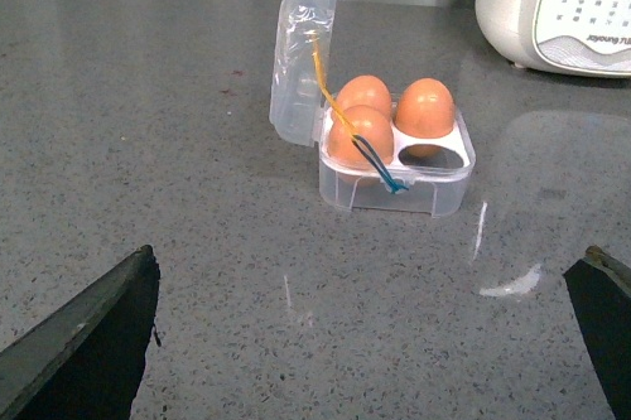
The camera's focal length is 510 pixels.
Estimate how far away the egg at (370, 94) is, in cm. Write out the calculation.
True size: about 3.4 cm
Endpoints: (342, 88), (390, 99)
Size in the image = sqrt((390 - 342)^2 + (99 - 88)^2) = 49 px
Depth = focal length * true size / size in the image = 510 * 3.4 / 49 = 35.4 cm
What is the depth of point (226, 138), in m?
0.395
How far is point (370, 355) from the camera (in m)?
0.235
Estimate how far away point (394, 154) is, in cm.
31.8
